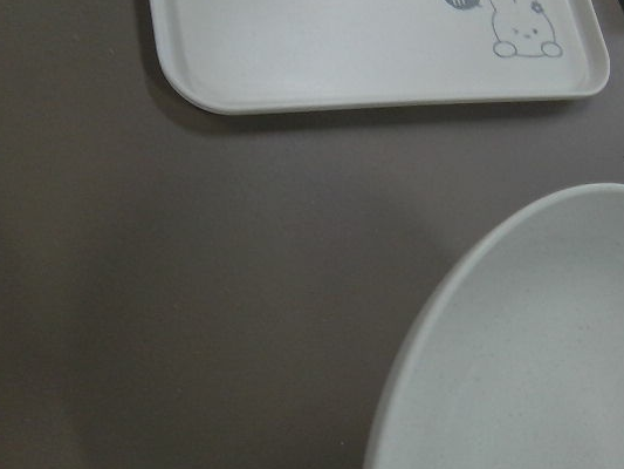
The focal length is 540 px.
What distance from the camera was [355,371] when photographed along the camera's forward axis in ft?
0.727

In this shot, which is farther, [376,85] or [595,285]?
[376,85]

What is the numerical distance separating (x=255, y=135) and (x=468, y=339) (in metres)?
0.121

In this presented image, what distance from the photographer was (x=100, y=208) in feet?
0.677

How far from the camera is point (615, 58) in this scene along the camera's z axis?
1.048ft

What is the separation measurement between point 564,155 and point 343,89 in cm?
12.8

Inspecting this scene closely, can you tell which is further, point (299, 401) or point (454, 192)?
point (454, 192)

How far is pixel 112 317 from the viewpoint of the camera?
19.9 cm

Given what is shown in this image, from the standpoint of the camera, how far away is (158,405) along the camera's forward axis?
196 mm

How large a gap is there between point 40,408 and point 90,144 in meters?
0.097

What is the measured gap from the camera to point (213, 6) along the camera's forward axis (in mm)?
242

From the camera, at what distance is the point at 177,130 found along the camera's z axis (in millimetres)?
224

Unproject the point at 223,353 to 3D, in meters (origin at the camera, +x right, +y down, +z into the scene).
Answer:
(-0.034, 0.045, 0.208)

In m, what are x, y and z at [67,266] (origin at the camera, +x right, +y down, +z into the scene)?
(-0.088, 0.012, 0.198)

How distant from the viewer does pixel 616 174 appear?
0.977 ft

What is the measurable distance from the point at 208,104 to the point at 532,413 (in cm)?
17.5

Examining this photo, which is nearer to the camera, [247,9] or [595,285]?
[595,285]
